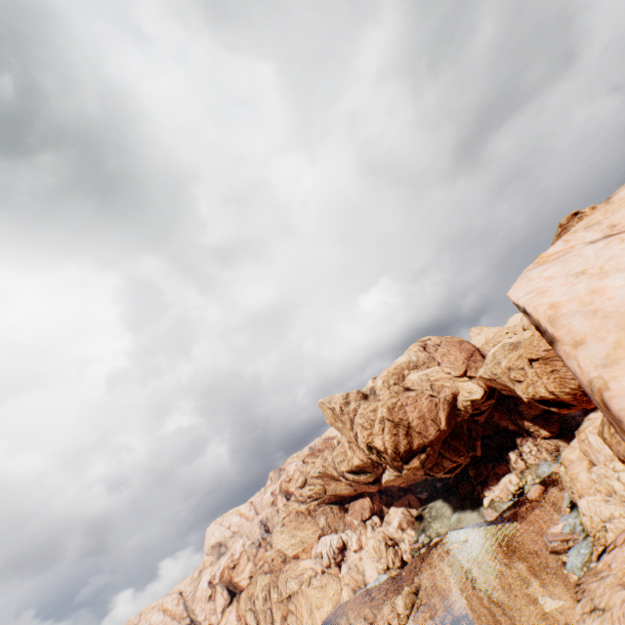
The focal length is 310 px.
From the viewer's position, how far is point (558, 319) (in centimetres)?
682

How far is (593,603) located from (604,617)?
137cm

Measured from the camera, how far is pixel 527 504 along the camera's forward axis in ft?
217

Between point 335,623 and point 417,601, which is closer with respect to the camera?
point 417,601

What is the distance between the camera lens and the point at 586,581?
16.4 meters

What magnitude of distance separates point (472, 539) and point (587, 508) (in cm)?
3529

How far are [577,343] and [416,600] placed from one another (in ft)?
260

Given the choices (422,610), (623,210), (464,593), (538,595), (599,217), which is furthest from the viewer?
(422,610)

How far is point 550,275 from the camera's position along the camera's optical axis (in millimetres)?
8594

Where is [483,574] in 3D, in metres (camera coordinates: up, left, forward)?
(-45.52, -29.75, 54.25)

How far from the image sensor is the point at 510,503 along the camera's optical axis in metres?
71.9

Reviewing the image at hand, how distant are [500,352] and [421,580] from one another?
170ft

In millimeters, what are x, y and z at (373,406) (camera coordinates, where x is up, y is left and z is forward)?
(-23597, -15283, 78250)

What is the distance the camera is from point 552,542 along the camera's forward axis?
46.7 metres

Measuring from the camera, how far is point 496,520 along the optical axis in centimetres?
6875

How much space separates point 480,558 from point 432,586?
11437mm

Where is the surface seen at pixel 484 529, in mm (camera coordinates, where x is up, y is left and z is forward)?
(-47716, -37851, 68625)

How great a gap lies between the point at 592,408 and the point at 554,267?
6244 centimetres

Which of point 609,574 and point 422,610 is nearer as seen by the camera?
point 609,574

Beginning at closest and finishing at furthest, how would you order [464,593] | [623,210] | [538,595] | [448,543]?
[623,210]
[538,595]
[464,593]
[448,543]

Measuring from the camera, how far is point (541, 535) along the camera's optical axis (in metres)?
53.5

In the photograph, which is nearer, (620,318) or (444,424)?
(620,318)

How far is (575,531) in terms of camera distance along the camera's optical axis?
47.5m
